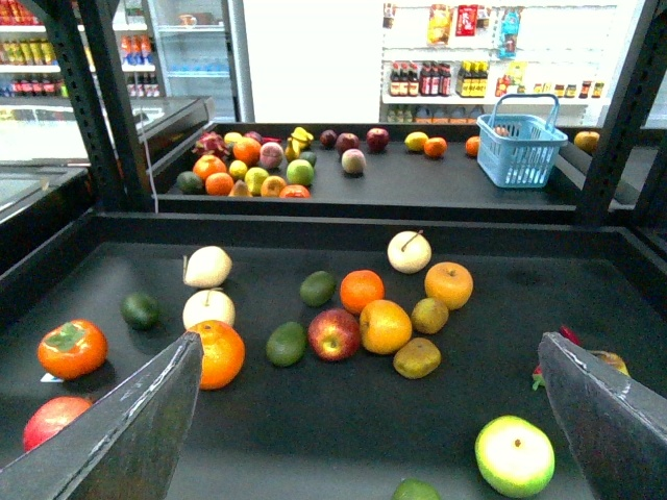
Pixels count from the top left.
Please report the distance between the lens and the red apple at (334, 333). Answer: About 630 mm
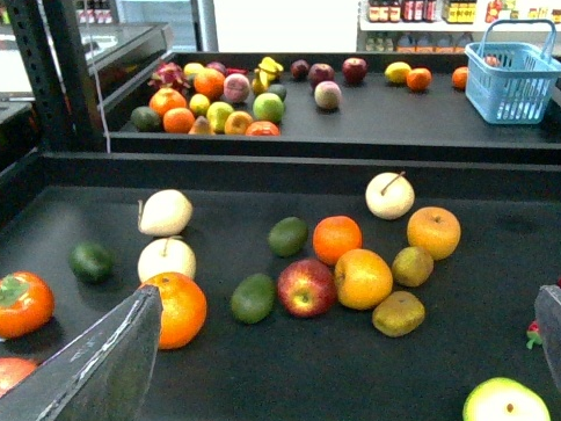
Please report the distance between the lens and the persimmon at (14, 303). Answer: About 619 mm
